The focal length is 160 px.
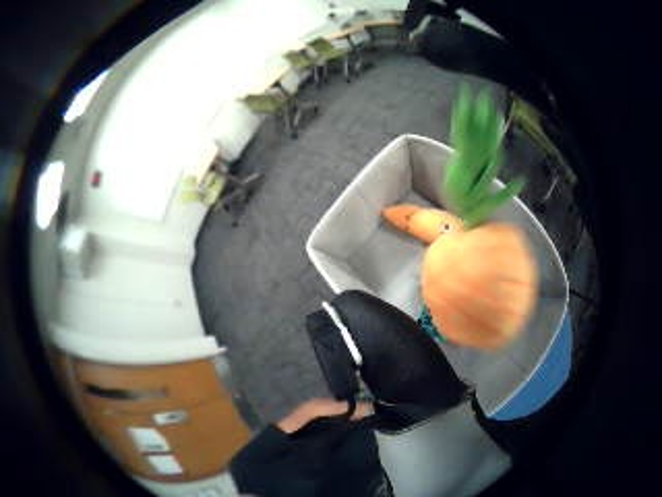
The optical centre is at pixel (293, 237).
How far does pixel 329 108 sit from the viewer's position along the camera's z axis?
1550 mm
